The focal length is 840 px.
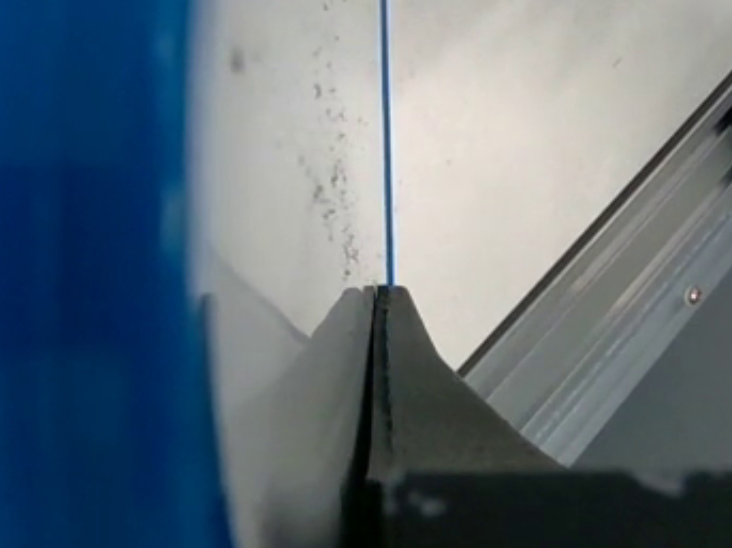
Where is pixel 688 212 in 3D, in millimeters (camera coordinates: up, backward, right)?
(34, -448, 176)

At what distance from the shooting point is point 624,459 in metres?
0.454

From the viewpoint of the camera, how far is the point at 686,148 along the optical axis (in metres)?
0.438

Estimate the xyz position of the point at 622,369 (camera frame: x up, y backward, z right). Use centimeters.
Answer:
(-5.0, -44.0, 13.5)

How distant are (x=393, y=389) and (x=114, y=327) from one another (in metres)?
0.047

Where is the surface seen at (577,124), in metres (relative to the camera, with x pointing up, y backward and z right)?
(0.071, -0.391, 0.101)

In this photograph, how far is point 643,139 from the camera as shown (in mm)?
417

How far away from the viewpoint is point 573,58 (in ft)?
1.252

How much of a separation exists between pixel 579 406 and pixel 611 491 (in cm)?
41.2

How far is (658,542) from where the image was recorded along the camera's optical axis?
0.102 feet

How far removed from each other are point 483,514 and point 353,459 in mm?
48

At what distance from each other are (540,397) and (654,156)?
138 mm

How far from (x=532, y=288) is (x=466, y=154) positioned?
3.02 inches

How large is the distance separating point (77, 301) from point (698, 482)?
3.7cm

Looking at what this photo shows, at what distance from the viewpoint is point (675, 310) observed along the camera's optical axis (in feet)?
1.495

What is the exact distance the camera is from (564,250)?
0.401 meters

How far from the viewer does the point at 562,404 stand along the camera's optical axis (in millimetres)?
421

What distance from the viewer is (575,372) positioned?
421 millimetres
